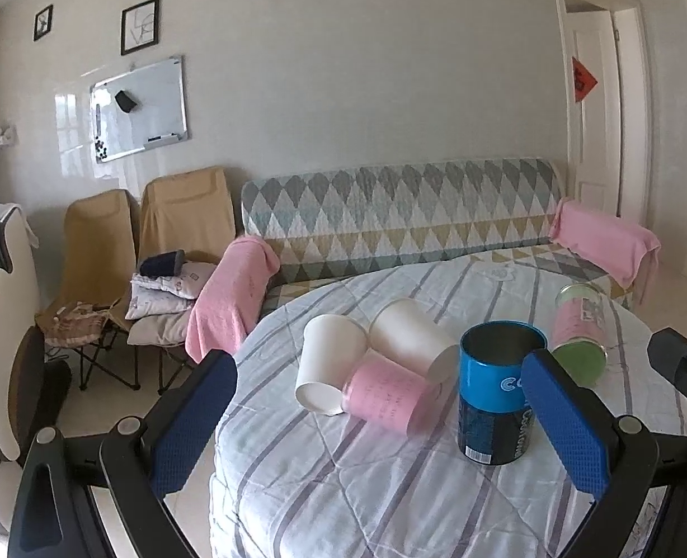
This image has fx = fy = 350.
* **the patterned sofa at <401, 220> range from camera (centimeters):** 143.1
* **d(the pink cup at <391, 397>, the doorway at <597, 108>) (centimeters):** 286.6
* **the green lid at <580, 363>-to-doorway at <597, 108> depth gap (centimeters):** 161.1
* **depth to the striped quilted cover at <385, 500> (centimeters):** 22.0
* **the striped quilted cover at <385, 500>–the spot at <135, 67> distance (centimeters):** 187.5
* **the pink cup at <391, 397> distance to camera (centimeters):** 26.8
